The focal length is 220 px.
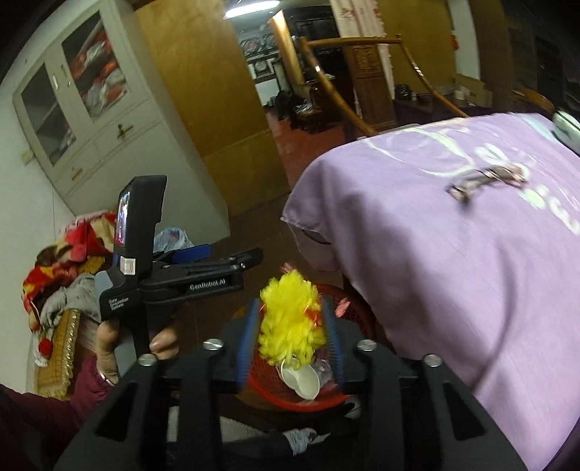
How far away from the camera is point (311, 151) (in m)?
2.282

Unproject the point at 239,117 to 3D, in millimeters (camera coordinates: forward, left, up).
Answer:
(1276, 348, 860)

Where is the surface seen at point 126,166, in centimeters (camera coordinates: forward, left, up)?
(87.7, 86.0, 41.8)

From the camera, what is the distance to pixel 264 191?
5.566 feet

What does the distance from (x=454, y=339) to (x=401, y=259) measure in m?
0.072

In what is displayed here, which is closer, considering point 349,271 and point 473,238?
point 473,238

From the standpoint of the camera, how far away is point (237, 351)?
7.5 cm

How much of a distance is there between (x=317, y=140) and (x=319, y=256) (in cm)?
244.7

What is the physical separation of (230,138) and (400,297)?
4.950ft

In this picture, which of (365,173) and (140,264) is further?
(365,173)

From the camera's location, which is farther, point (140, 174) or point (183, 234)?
point (183, 234)

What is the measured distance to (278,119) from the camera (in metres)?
3.457

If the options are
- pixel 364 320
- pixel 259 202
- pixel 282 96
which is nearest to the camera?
pixel 364 320

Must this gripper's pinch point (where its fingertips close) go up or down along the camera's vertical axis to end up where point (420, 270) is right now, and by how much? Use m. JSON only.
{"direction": "up", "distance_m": 0.020}

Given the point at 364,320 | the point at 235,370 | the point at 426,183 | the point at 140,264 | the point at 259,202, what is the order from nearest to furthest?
the point at 235,370
the point at 140,264
the point at 426,183
the point at 364,320
the point at 259,202

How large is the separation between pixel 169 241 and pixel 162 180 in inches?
50.07

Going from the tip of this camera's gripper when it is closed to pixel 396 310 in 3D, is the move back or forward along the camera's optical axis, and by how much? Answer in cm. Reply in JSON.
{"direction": "forward", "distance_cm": 4.0}

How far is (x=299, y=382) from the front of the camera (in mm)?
329

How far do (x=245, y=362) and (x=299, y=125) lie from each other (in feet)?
11.450

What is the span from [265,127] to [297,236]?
127.9cm

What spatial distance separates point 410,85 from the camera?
4.568 ft

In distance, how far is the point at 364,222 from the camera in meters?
0.189

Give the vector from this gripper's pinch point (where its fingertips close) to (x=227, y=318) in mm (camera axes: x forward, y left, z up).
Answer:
(898, 317, -316)

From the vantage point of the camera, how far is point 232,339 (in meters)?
0.081

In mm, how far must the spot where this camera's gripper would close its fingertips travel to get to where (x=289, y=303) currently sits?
18

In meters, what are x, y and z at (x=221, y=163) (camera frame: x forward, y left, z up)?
(1.444, 0.492, 0.589)

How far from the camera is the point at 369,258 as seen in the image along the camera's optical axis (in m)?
0.192
